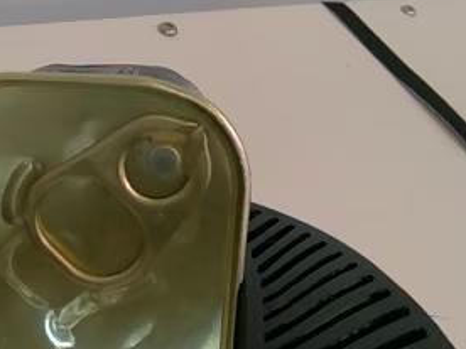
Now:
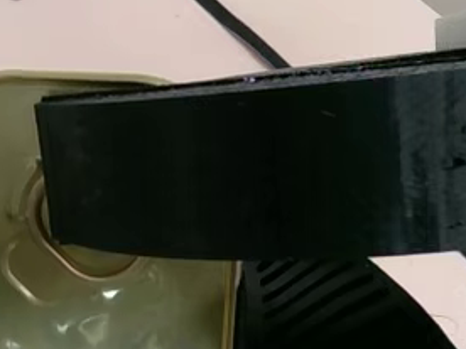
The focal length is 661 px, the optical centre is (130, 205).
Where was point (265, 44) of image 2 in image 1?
[440, 99]
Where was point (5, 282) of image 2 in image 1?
moved
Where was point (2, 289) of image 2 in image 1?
moved
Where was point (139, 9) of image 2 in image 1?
[302, 53]
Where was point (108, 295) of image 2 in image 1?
moved
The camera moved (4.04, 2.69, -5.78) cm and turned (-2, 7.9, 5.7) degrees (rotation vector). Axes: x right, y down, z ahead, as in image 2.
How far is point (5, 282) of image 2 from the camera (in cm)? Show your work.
Match in image 1: it moved, so can't triangulate
Depth by eye ≈ 11.0 cm
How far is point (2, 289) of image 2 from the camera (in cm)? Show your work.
Match in image 1: it moved, so can't triangulate
Depth by eye ≈ 11.0 cm
